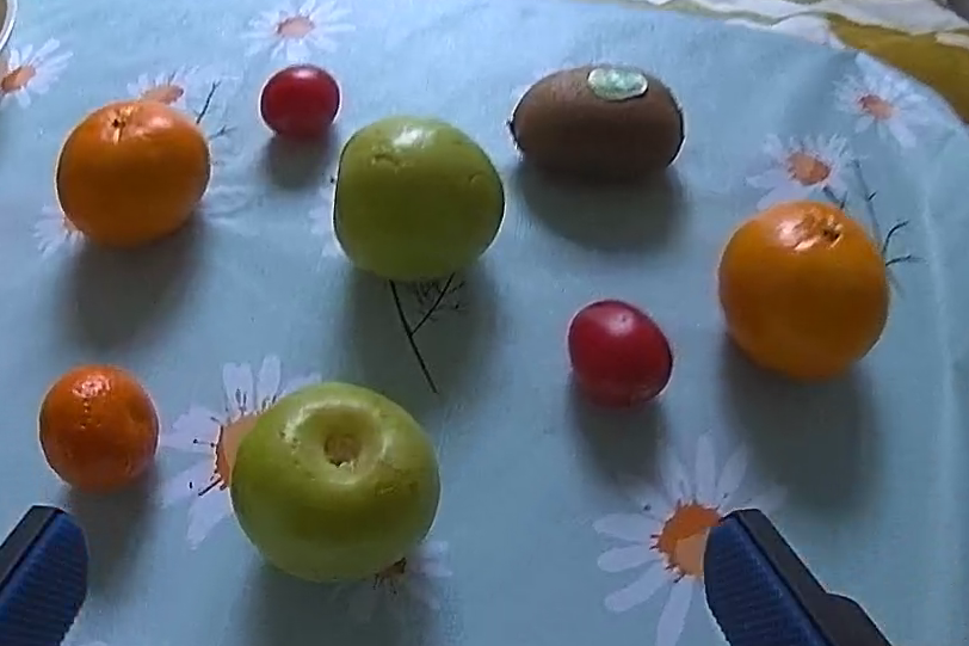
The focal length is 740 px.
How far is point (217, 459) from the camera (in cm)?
22.0
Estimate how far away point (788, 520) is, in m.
0.194
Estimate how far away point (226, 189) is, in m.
0.283
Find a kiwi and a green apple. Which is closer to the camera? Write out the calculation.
Kiwi: at (598, 123), depth ≈ 24.8 cm
Green apple: at (335, 481), depth ≈ 16.5 cm
Compare the depths: 16.5 < 24.8
Closer to the camera: green apple
